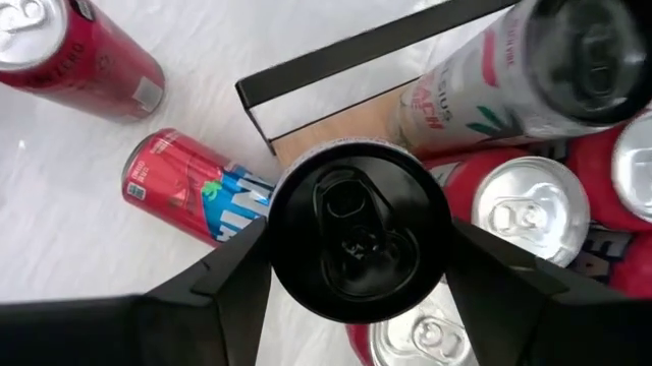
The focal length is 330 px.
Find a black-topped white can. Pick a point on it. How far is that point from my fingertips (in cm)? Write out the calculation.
Where the fingertips would meet: pixel (355, 241), depth ≈ 10.9 cm
Black-topped white can: pixel (359, 233), depth ≈ 9.8 cm
Ahead = object depth - fingertip depth = 9.8 - 10.9 = -1.1 cm
Right of the fingertips ≈ 0.0 cm
Down from the fingertips ≈ -0.4 cm
Total distance = √(ahead² + right² + down²) = √((-1.1)² + 0.0² + (-0.4)²) = 1.2 cm
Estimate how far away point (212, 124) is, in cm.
29.7
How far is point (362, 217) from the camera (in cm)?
9.8
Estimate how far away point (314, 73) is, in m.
0.118
